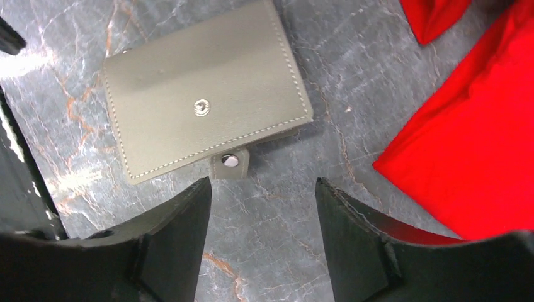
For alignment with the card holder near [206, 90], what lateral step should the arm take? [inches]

Roughly 1.1 in left for the card holder near [206, 90].

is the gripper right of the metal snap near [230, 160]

yep

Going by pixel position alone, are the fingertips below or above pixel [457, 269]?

In the shot, the fingertips are above pixel [457, 269].

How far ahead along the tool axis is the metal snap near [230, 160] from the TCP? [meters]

About 0.010 m, forward only.

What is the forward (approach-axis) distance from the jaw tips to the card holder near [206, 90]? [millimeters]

The card holder near [206, 90] is 32 mm ahead.

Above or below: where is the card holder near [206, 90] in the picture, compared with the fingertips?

The card holder near [206, 90] appears above the fingertips in the picture.

